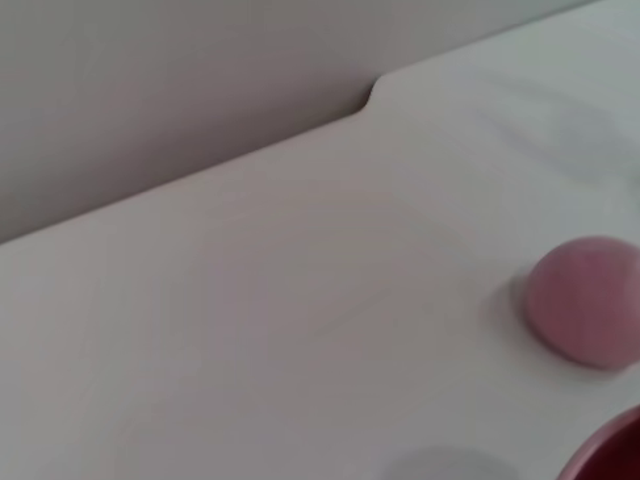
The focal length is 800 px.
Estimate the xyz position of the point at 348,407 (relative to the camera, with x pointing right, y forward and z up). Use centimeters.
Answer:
(1.2, 32.3, -6.8)

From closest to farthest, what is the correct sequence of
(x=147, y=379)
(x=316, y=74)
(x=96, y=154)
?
(x=147, y=379), (x=96, y=154), (x=316, y=74)

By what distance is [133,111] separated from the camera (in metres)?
0.385

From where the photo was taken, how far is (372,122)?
486 mm

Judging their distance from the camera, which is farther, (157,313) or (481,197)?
(481,197)

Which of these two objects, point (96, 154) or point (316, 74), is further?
point (316, 74)

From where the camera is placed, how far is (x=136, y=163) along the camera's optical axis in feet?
1.345

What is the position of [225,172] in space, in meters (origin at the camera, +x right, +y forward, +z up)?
(-0.049, 0.418, 0.035)

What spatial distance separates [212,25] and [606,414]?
0.834 feet

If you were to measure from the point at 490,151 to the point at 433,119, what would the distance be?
0.042 metres

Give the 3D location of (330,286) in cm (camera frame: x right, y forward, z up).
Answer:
(0.5, 37.2, -2.2)

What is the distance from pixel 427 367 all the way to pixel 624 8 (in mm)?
497

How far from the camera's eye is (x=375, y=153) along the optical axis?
46.2 cm

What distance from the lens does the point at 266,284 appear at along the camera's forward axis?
36.4cm

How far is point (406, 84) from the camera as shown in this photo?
52.9 cm

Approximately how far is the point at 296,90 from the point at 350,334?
0.178 m

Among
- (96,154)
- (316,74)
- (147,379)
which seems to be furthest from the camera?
(316,74)

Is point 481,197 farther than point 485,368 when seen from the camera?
Yes

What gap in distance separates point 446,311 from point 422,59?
9.44 inches

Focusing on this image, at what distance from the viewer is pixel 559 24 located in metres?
0.658

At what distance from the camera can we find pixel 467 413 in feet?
1.100

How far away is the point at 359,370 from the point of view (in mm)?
339

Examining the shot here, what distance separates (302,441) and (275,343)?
0.158 feet
